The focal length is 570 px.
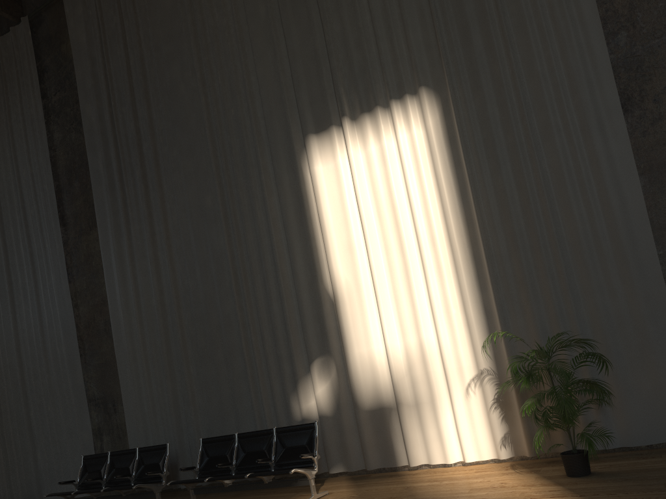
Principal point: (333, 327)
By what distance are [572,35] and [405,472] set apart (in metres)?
5.16

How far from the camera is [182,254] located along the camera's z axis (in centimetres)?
859

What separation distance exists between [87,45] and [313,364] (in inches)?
266

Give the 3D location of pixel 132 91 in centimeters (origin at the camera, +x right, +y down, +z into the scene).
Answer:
(-317, -372, 904)

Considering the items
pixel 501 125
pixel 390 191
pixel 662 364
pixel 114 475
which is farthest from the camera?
pixel 114 475

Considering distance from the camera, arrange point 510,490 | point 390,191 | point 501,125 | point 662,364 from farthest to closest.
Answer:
point 390,191
point 501,125
point 662,364
point 510,490

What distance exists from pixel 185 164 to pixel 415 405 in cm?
491

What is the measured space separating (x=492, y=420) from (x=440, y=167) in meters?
2.94

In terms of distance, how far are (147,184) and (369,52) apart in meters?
4.03

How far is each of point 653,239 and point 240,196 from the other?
16.8 feet

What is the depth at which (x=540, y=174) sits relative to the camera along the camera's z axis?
6.05 metres

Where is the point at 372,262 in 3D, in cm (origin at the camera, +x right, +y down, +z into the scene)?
(48, -78, 698)

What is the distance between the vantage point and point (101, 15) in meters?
9.33

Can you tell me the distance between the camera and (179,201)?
8562mm

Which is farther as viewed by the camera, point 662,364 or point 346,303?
point 346,303

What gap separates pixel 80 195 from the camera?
991 cm

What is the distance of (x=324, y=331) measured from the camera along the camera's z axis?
24.1 feet

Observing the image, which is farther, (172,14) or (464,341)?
(172,14)

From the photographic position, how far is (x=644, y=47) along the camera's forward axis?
5.75 metres

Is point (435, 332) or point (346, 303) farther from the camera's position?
point (346, 303)

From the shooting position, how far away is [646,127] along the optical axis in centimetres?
576

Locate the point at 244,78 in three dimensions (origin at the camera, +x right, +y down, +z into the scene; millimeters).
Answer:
(-1230, -3436, 7918)

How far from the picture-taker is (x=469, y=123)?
6.46 metres
